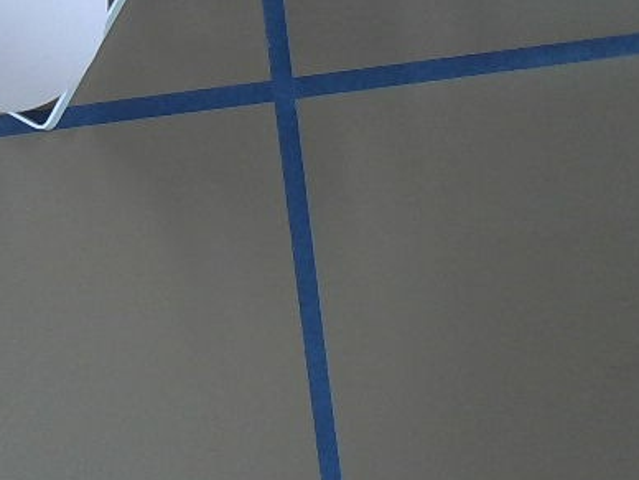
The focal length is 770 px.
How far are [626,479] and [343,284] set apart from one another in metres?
0.170

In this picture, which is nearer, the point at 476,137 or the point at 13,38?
the point at 13,38

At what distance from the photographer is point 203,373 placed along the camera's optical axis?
1.208ft

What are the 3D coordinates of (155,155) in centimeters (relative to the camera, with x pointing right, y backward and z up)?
(-7.7, -35.6, 4.0)

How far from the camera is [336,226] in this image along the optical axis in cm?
36.8

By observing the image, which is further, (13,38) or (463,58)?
(463,58)

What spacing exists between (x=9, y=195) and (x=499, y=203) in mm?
233

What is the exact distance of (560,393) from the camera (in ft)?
1.274

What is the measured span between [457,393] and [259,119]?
16.3cm

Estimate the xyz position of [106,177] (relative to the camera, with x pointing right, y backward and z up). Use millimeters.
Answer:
(-101, -354, 30)

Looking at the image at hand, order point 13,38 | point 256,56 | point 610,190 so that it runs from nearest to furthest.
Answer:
point 13,38
point 256,56
point 610,190

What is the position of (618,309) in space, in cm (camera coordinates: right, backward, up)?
(14.3, -38.7, -3.3)

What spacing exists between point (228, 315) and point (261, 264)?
1.16 inches

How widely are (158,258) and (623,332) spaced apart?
0.745 feet

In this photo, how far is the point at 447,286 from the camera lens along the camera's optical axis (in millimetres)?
377

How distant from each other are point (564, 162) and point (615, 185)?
0.089ft

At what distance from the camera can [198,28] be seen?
13.87 inches

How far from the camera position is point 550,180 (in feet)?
1.240

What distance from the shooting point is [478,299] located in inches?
14.94

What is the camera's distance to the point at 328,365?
37.5cm

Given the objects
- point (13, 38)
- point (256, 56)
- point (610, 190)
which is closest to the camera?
point (13, 38)

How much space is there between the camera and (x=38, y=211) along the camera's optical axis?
352 millimetres

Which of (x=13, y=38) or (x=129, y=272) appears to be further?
(x=129, y=272)
